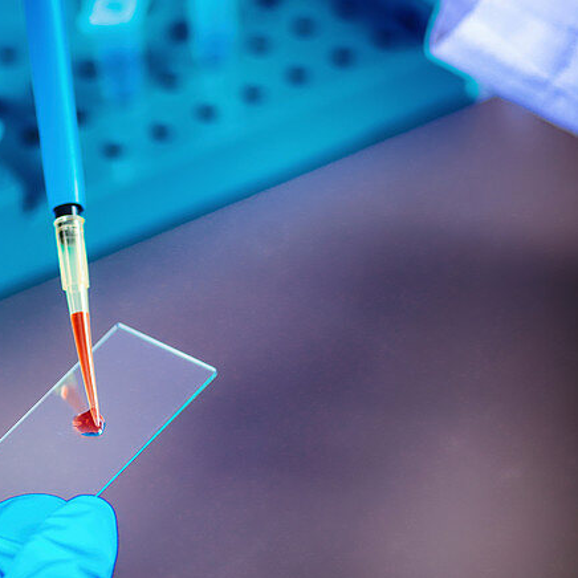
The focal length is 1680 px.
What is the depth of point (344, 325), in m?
0.37
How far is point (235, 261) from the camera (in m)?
0.39
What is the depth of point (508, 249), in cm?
37.9
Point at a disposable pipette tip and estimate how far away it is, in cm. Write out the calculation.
Pixel: (80, 309)
Endpoints: (68, 204), (94, 435)
Size in pixels = √((94 - 68)² + (435 - 204)²) = 232 px
Actual size ≈ 4.5 cm
Depth = focal length × actual size / size in pixels = 1680 × 4.5 / 232 = 32.6 cm
